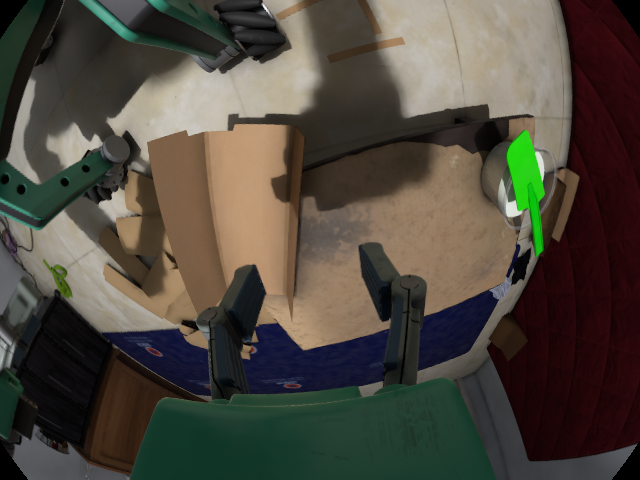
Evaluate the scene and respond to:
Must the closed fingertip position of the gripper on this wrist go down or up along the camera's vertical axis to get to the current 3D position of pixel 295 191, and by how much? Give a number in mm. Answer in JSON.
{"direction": "up", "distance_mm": 70}

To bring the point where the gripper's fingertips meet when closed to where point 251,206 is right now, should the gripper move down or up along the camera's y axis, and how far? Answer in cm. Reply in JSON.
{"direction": "up", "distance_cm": 6.2}

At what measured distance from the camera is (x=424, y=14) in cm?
21.9

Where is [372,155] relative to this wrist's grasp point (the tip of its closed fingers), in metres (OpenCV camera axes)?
(0.064, -0.115, 0.110)

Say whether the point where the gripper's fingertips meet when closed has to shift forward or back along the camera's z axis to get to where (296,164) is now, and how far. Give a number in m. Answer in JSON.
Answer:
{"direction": "forward", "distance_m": 0.085}

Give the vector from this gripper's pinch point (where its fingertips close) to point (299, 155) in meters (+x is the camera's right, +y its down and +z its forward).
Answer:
(-0.013, -0.098, 0.068)

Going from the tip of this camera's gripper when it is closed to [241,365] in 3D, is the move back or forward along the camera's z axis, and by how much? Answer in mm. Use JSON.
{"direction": "back", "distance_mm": 42}

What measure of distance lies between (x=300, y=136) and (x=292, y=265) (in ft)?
0.482

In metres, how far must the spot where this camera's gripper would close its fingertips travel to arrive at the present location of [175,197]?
0.170

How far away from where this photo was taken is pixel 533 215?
0.684 ft

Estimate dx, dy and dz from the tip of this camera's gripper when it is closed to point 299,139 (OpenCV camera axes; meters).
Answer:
(-0.013, -0.113, 0.066)

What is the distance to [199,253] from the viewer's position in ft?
0.844

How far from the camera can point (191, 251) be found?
0.792ft

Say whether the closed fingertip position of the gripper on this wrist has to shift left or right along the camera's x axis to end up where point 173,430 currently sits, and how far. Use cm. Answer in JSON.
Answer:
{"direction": "left", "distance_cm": 2.6}

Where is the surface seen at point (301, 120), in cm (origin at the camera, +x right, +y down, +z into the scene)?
(-3.1, -19.7, 33.9)

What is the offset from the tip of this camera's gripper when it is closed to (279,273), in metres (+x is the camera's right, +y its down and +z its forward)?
(-0.054, 0.027, 0.205)

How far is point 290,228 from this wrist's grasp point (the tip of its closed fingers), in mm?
150

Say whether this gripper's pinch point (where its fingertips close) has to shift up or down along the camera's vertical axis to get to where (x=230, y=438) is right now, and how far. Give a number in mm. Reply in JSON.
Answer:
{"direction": "down", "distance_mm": 16}

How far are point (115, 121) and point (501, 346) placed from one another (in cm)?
180.7
